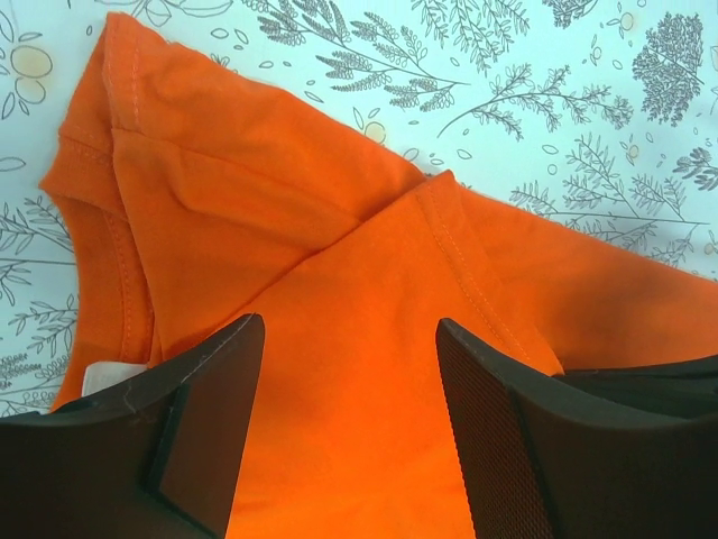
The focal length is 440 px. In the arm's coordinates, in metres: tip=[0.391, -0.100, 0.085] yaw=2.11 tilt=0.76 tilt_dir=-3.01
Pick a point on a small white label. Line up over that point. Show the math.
Small white label: pixel (103, 375)
Spot straight below the gripper: (302, 289)
Gap right in the image: about -0.084 m
Gap up in the image: about -0.029 m
Image right, in the arm's axes = (cos(yaw), sin(yaw)) = (cos(2.11), sin(2.11)) = (-0.513, 0.858)
Image up, in the arm's axes = (-sin(yaw), cos(yaw)) = (-0.858, -0.513)
Move = gap right * image right + gap up * image up = -0.084 * (-0.513, 0.858) + (-0.029) * (-0.858, -0.513) = (0.068, -0.057) m
Goal = tip + move = (0.391, -0.100) + (0.068, -0.057) = (0.459, -0.157) m
Length of the move = sqrt(0.068^2 + (-0.057)^2) = 0.089 m
Lined up before moving (within 0.02 m)? 0.089 >= 0.02, so no
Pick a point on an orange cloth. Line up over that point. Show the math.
Orange cloth: pixel (215, 201)
Spot straight below the gripper: (302, 289)
Gap right in the image: about -0.036 m
Gap up in the image: about 0.040 m
Image right, in the arm's axes = (cos(yaw), sin(yaw)) = (cos(2.11), sin(2.11)) = (-0.513, 0.858)
Image up, in the arm's axes = (-sin(yaw), cos(yaw)) = (-0.858, -0.513)
Move = gap right * image right + gap up * image up = -0.036 * (-0.513, 0.858) + 0.040 * (-0.858, -0.513) = (-0.016, -0.051) m
Goal = tip + move = (0.391, -0.100) + (-0.016, -0.051) = (0.375, -0.151) m
Length of the move = sqrt((-0.016)^2 + (-0.051)^2) = 0.053 m
Lined up before moving (within 0.02 m)? 0.053 >= 0.02, so no
